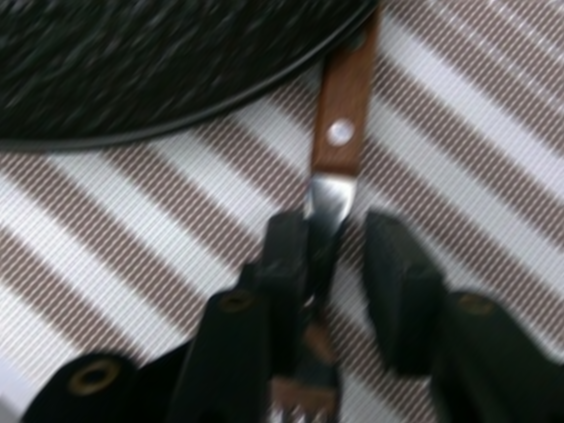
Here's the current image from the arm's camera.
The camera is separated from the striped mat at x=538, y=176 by 114 mm.
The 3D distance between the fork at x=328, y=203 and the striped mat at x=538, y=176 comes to 73 mm.
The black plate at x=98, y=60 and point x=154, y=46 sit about 15 mm from each other.
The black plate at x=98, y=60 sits 102 mm from the camera.
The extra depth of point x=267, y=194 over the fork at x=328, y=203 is 26 mm.
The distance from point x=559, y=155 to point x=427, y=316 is 83 mm.
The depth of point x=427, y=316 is 69 mm.
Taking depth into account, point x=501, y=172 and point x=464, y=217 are 19 mm apart.
